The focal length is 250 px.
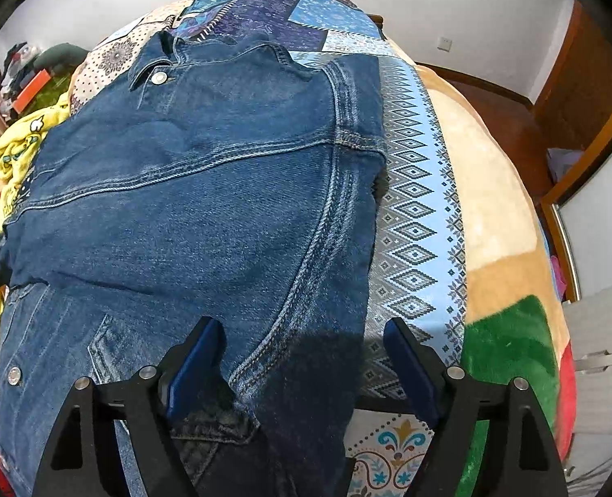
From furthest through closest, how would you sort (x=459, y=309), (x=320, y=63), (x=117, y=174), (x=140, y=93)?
1. (x=320, y=63)
2. (x=140, y=93)
3. (x=117, y=174)
4. (x=459, y=309)

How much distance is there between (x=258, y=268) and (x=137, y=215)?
9.1 centimetres

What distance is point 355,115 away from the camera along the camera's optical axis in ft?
0.478

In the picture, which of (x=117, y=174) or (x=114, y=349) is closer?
(x=114, y=349)

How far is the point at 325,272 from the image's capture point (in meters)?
0.110

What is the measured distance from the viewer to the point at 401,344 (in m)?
0.086

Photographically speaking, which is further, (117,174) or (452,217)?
(117,174)

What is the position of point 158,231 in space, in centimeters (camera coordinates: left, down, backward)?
(8.3, -1.0, -12.4)

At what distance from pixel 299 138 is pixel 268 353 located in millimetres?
119

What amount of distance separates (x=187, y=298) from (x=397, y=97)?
221 millimetres

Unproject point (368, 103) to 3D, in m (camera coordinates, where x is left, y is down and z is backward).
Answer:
(-0.044, -0.101, -0.152)

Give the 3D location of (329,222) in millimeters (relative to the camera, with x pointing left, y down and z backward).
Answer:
(-11, -12, -119)

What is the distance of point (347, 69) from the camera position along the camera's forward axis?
171 mm

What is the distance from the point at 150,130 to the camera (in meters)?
0.158

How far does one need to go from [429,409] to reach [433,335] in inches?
1.85

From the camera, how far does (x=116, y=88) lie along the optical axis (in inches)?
7.35

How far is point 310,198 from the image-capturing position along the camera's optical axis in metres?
0.126

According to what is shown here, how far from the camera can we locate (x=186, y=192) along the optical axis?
13.6 cm

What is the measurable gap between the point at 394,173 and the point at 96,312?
0.199m

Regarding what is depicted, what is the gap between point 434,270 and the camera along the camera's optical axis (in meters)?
0.114

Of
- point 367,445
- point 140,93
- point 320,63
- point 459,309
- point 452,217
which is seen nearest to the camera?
point 367,445

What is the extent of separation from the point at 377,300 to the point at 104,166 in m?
0.224

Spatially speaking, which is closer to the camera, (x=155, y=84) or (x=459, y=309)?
(x=459, y=309)
